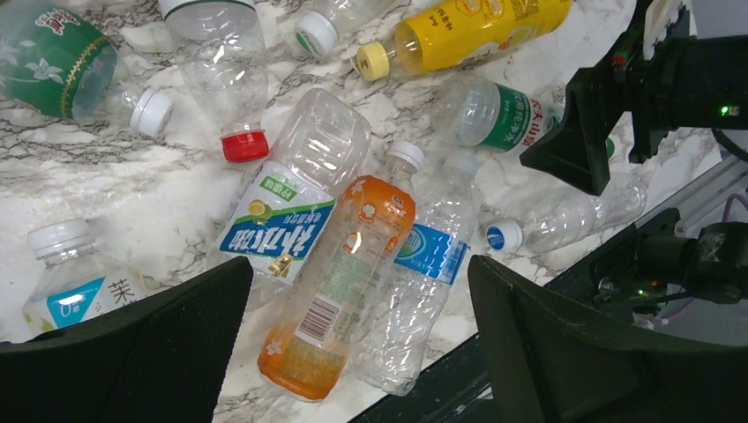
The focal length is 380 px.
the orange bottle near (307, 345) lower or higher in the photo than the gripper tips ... lower
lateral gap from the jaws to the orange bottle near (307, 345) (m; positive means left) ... 0.04
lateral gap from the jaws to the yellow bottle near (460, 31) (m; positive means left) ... -0.08
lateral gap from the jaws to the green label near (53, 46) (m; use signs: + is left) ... 0.17
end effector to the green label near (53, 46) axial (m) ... 0.13
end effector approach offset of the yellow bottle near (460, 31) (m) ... 0.26
